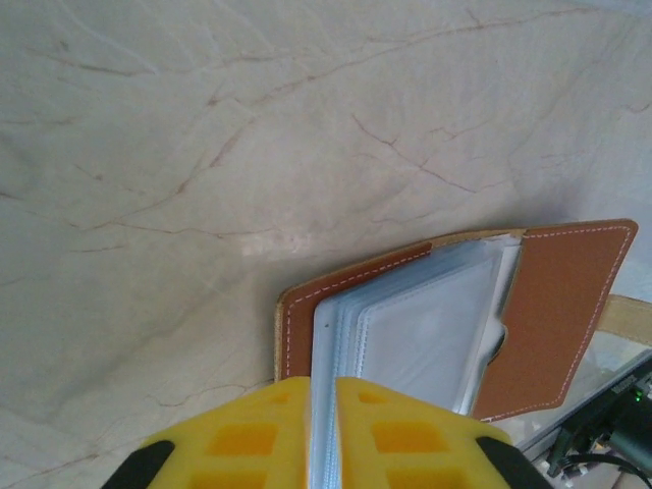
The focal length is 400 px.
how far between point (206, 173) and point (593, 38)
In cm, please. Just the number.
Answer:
14.1
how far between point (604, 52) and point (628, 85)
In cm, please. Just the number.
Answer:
2.9
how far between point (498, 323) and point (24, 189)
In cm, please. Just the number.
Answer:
15.5
